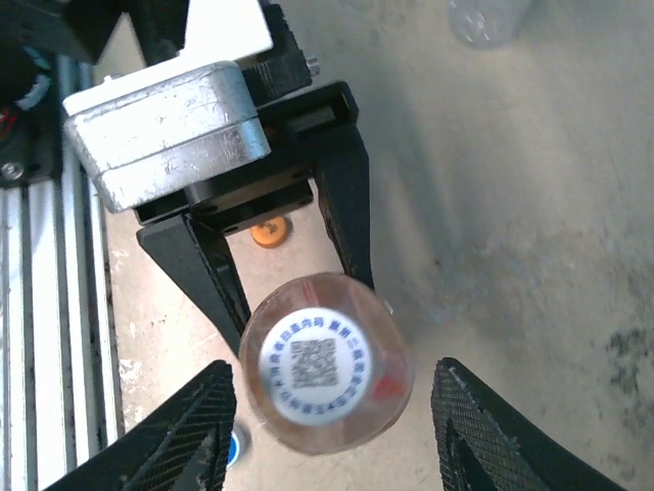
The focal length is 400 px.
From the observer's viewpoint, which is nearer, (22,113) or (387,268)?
(387,268)

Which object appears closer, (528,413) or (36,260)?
(528,413)

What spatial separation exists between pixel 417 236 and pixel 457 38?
7.77 inches

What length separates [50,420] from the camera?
30.4cm

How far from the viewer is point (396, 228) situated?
332 mm

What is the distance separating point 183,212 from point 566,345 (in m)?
0.297

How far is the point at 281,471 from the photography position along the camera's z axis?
11.44 inches

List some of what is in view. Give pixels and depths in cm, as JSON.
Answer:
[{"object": "printed code", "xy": [317, 368], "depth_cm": 10.1}]

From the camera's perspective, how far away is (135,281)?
0.328 m

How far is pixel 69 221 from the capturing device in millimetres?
343

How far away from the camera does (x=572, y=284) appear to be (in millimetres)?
316

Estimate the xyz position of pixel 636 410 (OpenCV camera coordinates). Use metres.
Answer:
(0.228, 0.124, 0.293)

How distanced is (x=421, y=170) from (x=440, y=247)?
0.225ft

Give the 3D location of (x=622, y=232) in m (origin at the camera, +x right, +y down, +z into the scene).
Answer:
(0.242, -0.009, 0.325)

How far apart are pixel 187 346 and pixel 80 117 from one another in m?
0.259

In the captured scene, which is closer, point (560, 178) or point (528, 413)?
point (528, 413)

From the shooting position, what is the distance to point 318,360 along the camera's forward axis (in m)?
0.101

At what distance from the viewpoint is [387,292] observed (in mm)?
320
